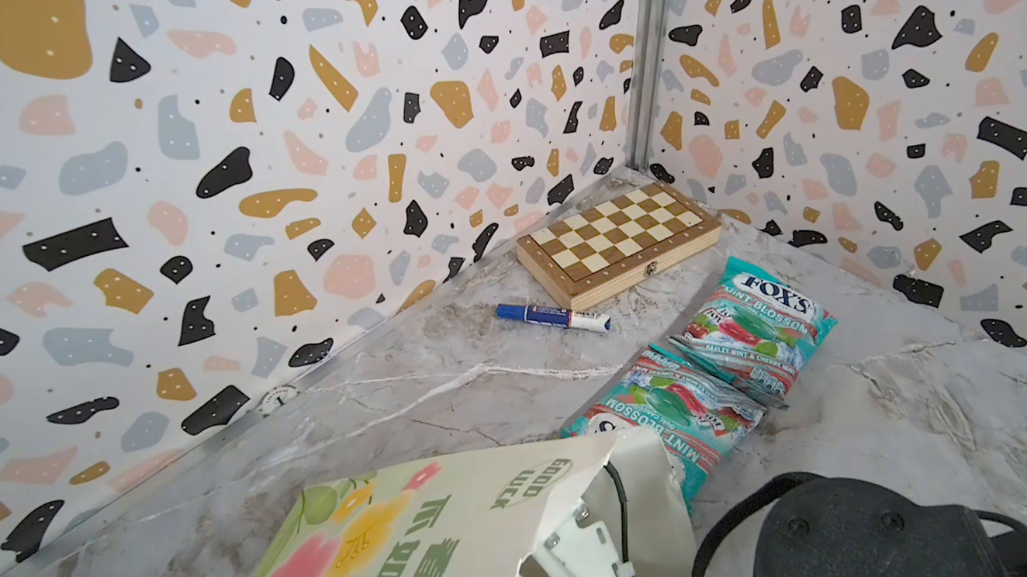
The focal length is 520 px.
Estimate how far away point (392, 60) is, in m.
0.49
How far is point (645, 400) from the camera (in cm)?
49.2
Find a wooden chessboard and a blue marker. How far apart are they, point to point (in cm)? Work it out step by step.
Wooden chessboard: pixel (586, 257), depth ~ 62.8 cm
Blue marker: pixel (513, 312), depth ~ 59.0 cm
Offset across the image ~ 10.4 cm
Depth offset = 62.8 - 59.0 = 3.8 cm
Straight-line distance = sqrt(offset across the image**2 + depth offset**2) = sqrt(10.4**2 + 3.8**2) = 11.1 cm
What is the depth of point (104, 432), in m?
0.44
